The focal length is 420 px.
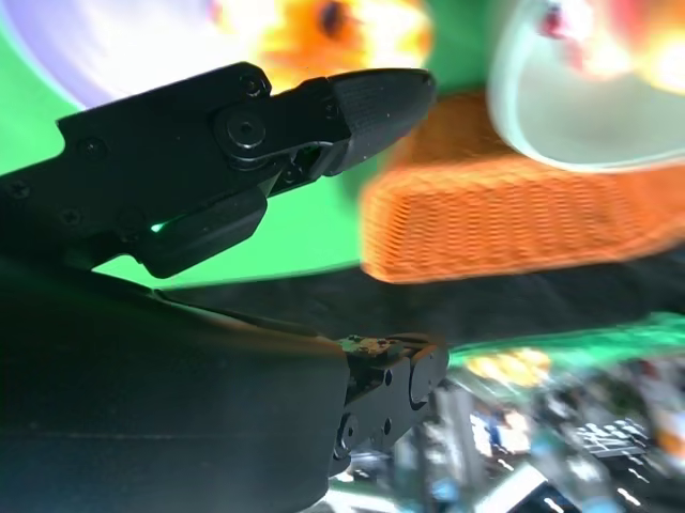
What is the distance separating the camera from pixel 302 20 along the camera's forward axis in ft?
0.60

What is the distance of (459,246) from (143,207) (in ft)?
1.14

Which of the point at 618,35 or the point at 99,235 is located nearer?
the point at 99,235

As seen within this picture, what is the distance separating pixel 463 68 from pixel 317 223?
0.20m

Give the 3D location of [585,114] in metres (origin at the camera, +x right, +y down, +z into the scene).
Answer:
(0.130, -0.077, 0.226)

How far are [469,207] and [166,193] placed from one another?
35.2 cm

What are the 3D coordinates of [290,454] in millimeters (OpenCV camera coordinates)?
(-10, 34, 71)

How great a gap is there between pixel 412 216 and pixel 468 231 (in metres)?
0.05

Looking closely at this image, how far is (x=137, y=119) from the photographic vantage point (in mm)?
69

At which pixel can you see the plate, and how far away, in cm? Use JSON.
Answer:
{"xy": [118, 43], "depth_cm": 21.4}

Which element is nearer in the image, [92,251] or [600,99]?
[92,251]

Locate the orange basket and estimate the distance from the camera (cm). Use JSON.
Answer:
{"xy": [504, 219], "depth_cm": 39.0}

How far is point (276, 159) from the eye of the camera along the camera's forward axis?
0.08 metres

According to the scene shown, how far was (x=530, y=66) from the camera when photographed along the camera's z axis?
0.711ft

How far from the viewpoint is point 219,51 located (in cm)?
22.5

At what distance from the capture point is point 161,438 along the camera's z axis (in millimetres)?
54

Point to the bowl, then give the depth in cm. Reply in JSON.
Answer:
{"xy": [577, 107], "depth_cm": 22.6}

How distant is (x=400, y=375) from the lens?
10.8cm

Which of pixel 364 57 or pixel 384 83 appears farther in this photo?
pixel 364 57

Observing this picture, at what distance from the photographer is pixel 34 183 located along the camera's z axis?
0.06 m
